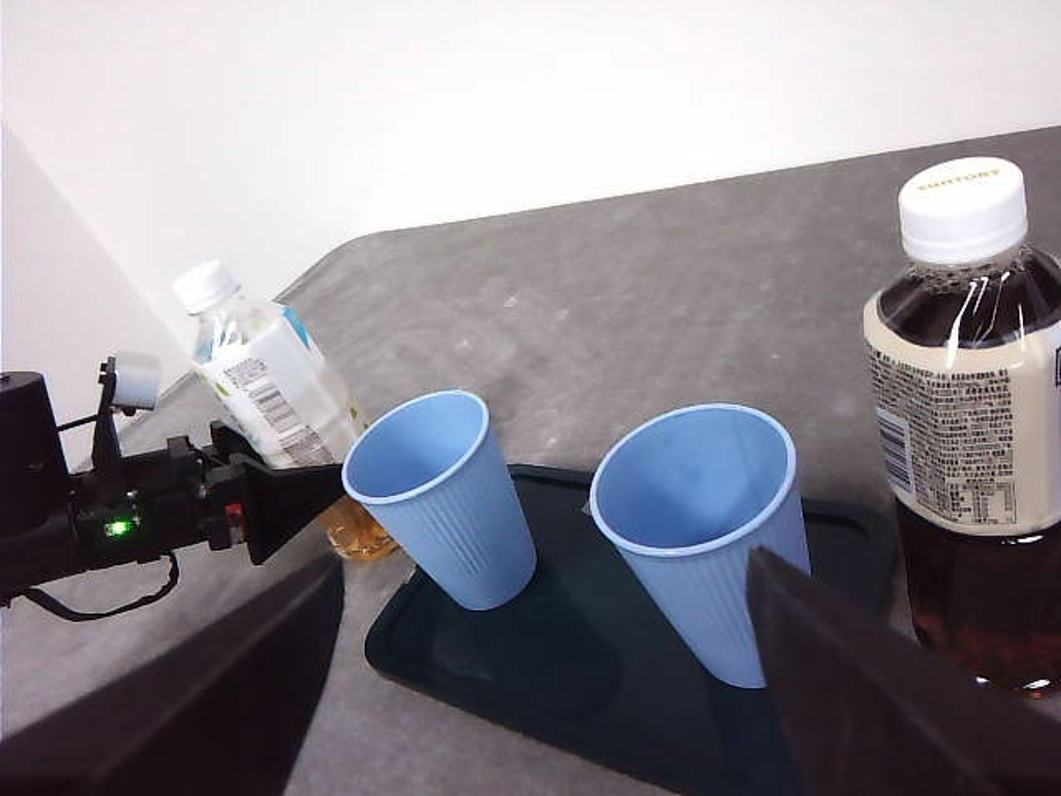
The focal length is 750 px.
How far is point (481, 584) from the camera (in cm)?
40.5
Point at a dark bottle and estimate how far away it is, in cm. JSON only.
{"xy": [964, 335], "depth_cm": 20.4}
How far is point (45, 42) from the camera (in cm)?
98.8
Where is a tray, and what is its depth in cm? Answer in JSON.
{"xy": [576, 664], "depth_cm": 37.3}
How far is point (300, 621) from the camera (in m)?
0.103
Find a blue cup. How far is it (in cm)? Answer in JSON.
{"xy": [693, 490], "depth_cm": 34.2}
